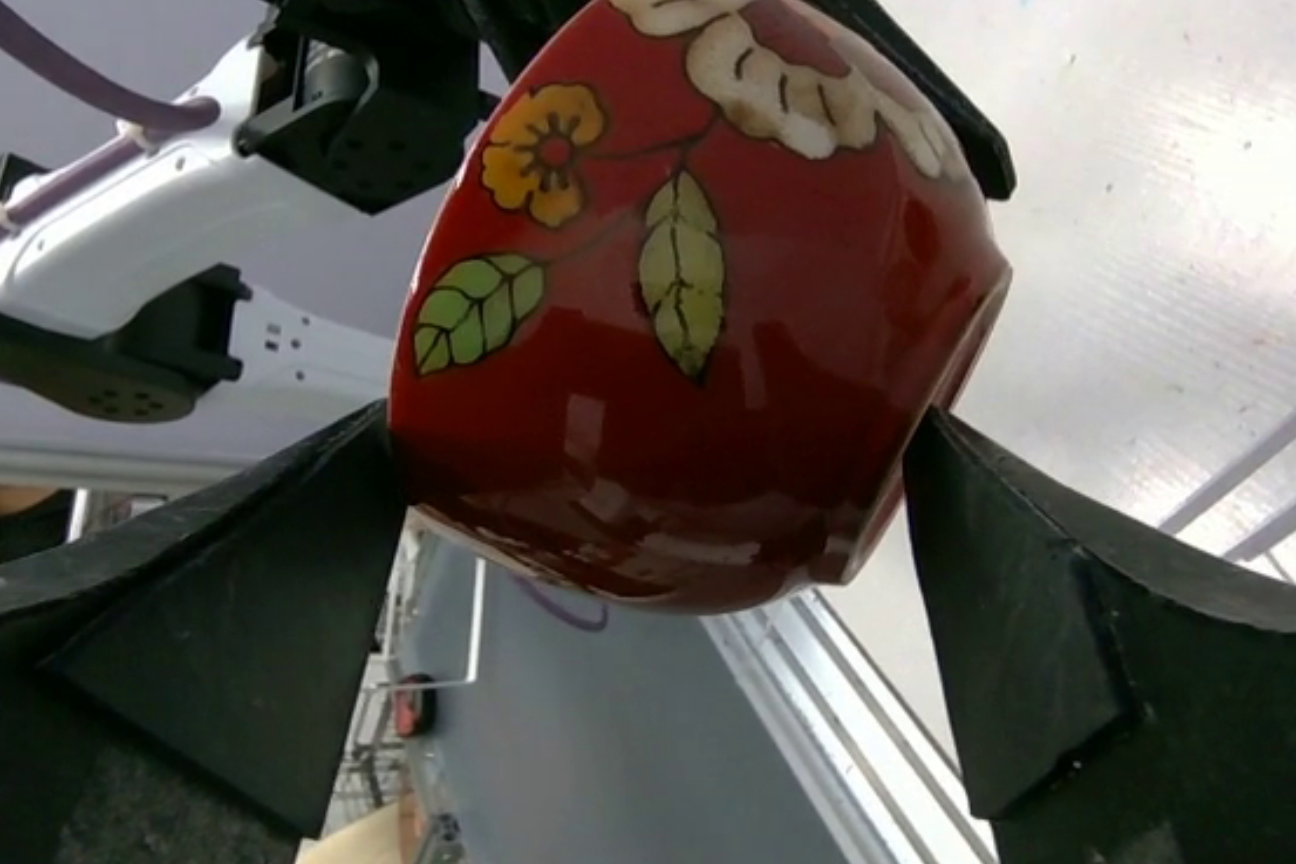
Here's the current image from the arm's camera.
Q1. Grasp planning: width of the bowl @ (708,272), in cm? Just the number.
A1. 6.8

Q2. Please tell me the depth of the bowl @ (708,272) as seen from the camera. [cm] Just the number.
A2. 11.4

